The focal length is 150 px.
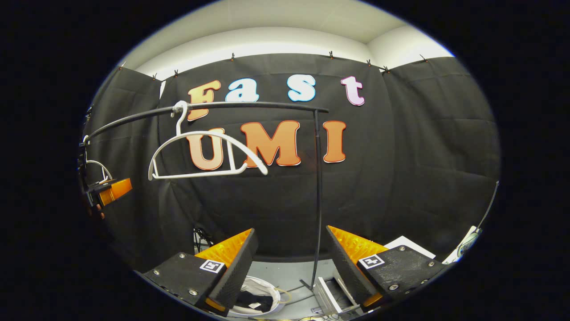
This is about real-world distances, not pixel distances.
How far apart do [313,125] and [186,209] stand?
1258 mm

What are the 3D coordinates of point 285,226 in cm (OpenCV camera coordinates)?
(-0.7, 55.8, 101.1)

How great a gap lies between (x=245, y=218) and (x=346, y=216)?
0.809 m

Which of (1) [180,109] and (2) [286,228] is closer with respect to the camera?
(1) [180,109]

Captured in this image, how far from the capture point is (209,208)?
0.981 m

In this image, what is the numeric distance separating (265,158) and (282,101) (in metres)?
0.454

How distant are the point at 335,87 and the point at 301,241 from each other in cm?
143.0

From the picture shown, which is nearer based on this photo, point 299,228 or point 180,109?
point 180,109

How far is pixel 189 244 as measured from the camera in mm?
844

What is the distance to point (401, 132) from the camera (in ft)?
2.931

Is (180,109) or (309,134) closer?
(180,109)

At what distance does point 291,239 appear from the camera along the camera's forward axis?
3.437 ft

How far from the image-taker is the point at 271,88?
85.8 centimetres

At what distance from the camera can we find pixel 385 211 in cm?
102.2

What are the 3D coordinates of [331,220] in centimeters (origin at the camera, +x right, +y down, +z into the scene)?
(36.4, 51.9, 101.3)

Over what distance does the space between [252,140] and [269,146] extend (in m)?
0.120

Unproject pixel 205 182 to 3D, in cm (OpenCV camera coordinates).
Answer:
(-60.7, 15.6, 93.0)

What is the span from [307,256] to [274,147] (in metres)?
1.217

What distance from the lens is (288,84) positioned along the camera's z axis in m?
0.861

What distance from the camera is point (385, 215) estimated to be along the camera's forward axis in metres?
1.030

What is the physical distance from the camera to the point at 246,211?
0.981m
